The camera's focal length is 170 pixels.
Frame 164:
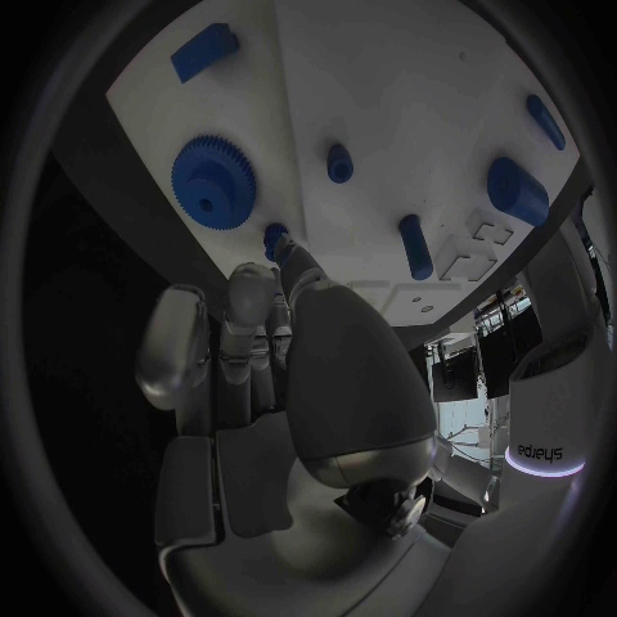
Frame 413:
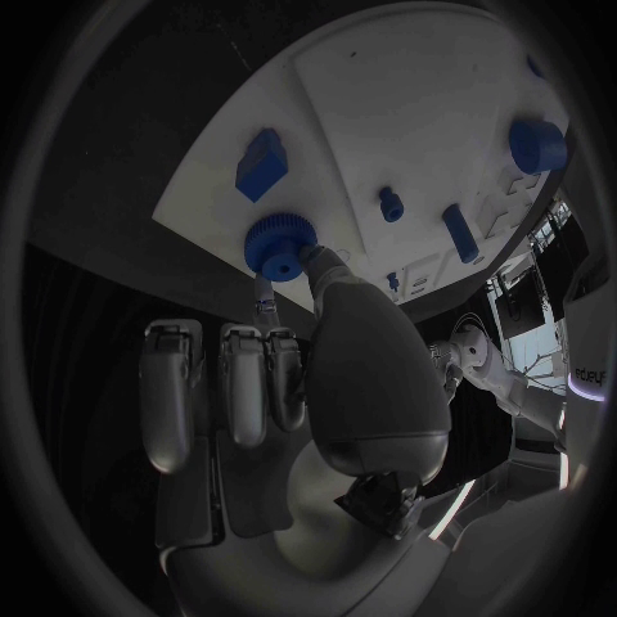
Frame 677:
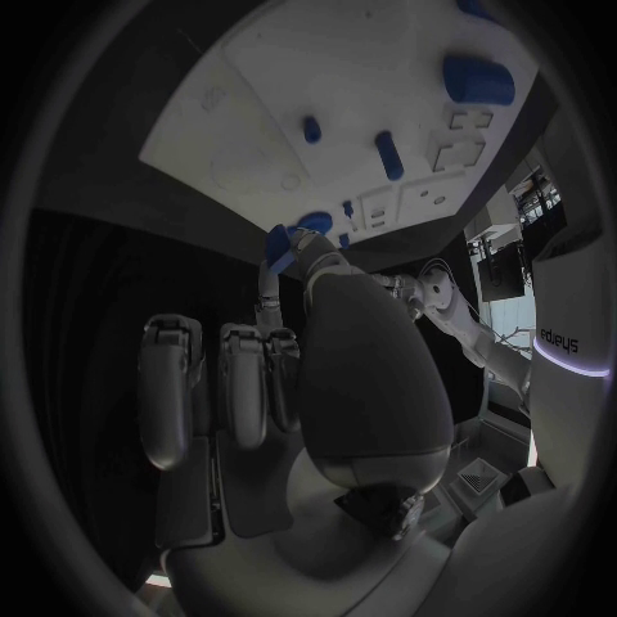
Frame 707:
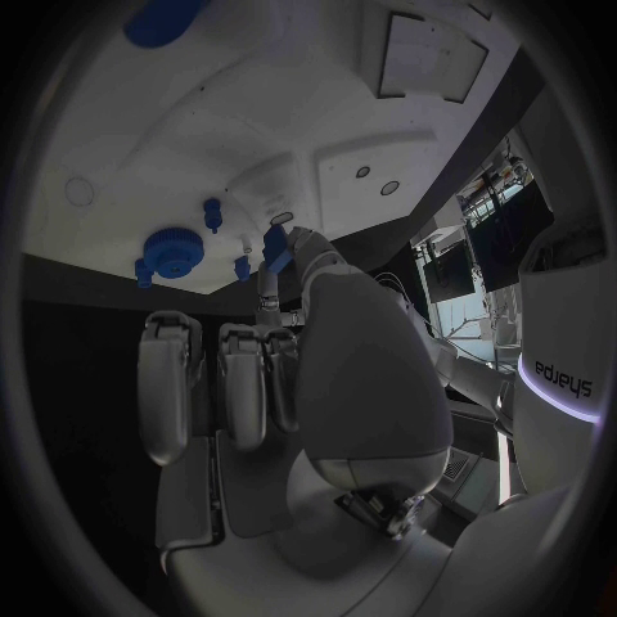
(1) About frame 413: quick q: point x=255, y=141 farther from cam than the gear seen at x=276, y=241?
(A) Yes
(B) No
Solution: B
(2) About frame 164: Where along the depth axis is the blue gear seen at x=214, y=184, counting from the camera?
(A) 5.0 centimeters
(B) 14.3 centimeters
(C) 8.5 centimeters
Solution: C
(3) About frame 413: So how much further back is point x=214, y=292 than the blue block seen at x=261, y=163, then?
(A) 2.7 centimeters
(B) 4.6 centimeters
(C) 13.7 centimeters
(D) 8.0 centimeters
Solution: C
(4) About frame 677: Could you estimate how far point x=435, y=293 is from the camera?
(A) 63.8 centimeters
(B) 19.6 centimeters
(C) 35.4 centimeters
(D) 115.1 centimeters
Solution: C
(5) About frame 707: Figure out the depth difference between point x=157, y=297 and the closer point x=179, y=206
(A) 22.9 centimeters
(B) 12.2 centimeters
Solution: B
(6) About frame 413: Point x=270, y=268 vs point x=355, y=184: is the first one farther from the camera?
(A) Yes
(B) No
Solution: A
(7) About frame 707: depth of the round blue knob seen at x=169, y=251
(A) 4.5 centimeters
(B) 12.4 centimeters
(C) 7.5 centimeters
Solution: B
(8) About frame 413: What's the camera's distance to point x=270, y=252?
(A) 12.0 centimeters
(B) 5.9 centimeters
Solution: A
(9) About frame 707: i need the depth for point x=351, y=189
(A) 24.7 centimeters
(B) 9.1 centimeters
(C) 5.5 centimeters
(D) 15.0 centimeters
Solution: D
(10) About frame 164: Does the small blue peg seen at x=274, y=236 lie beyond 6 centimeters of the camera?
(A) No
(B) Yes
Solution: B
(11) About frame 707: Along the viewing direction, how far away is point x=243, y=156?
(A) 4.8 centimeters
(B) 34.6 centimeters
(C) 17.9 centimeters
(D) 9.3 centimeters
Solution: D
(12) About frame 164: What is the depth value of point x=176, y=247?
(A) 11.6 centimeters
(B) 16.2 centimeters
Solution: B
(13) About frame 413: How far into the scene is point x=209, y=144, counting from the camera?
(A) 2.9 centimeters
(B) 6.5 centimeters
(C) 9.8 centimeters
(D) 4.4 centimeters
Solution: B
